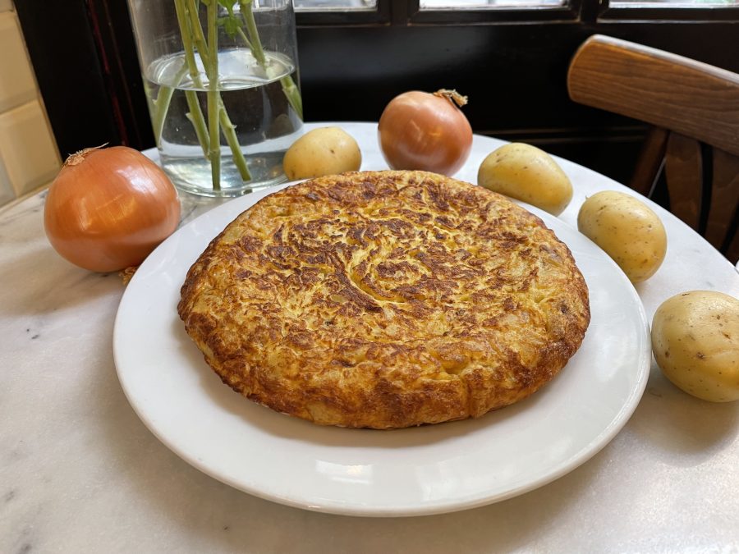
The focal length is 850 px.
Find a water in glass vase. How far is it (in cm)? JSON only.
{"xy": [237, 121], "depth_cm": 63.3}
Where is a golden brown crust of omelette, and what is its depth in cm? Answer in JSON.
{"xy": [385, 302], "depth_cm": 49.4}
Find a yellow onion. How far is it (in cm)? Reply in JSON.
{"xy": [109, 208], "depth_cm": 55.2}
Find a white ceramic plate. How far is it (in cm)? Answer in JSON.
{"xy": [368, 452], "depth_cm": 43.0}
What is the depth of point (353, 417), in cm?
43.8
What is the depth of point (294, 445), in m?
0.433
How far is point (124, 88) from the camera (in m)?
0.801
